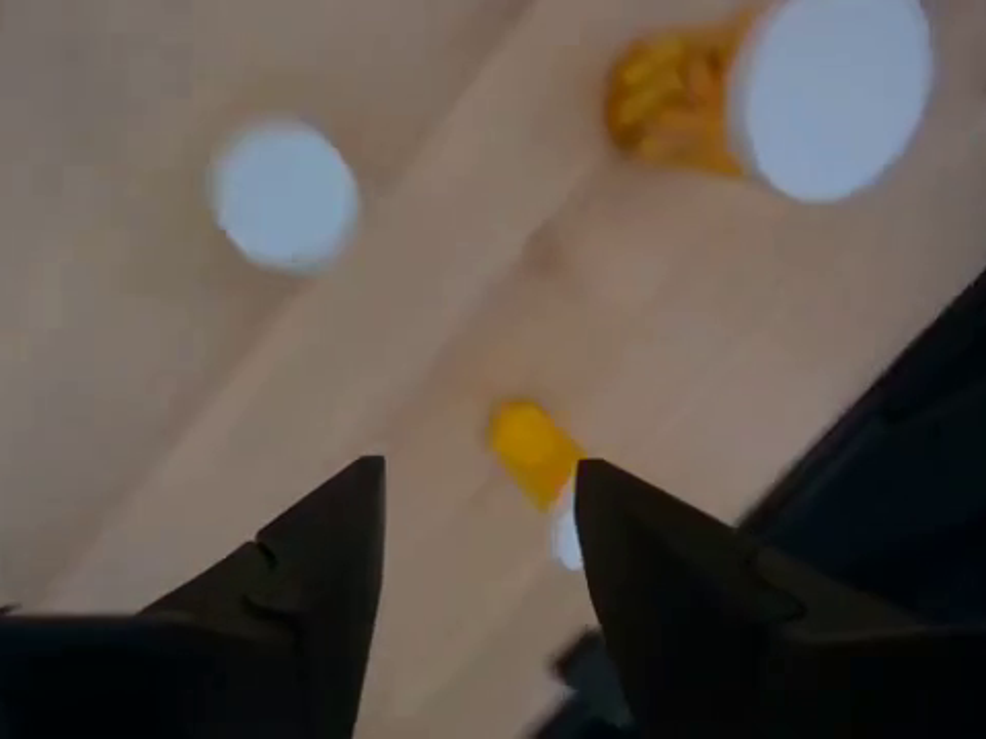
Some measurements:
If the small bottle @ 533,452 and the wide-capped bottle @ 818,93 traded places, would the wide-capped bottle @ 818,93 then be on the right or left of the small bottle @ 533,452 in the photo?
left
If you were moving the wide-capped bottle @ 818,93 instead, would you move it right or left, as the camera sees it, to put it dead centre?
left
